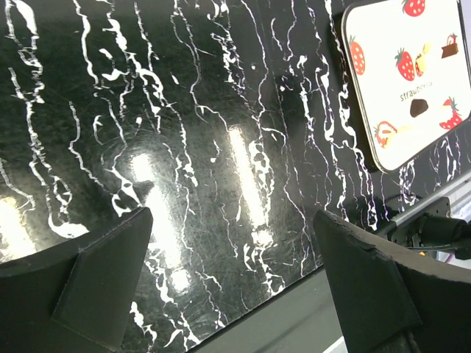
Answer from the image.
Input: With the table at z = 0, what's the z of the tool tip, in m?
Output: The fingertips are 0.171 m off the table.
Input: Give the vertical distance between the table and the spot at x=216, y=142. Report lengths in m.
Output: Relative to the table, the height of the spot at x=216, y=142 is 0.000 m.
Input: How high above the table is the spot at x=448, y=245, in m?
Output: The spot at x=448, y=245 is 0.063 m above the table.
